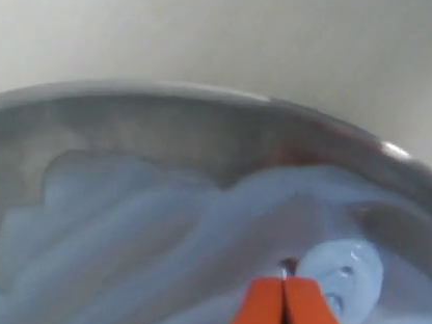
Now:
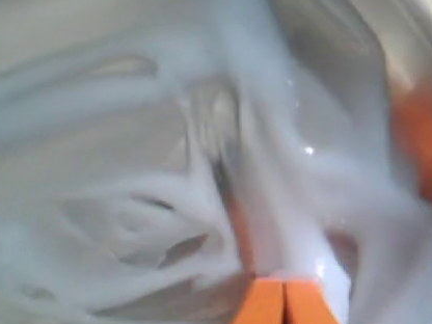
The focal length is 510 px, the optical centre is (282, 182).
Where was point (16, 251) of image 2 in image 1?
out of view
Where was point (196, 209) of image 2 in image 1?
out of view
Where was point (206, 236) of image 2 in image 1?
out of view
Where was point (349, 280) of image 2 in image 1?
out of view
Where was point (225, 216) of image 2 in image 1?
out of view
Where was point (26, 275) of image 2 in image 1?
out of view
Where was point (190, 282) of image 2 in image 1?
out of view
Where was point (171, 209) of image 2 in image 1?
out of view
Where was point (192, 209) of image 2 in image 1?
out of view
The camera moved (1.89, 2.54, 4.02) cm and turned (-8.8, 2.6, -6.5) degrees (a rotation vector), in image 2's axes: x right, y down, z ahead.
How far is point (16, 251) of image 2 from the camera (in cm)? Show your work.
In image 1: out of view, so can't triangulate
Depth by eye: about 11.3 cm
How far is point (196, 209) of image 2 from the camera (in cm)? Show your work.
In image 1: out of view, so can't triangulate
Depth by eye: about 11.3 cm
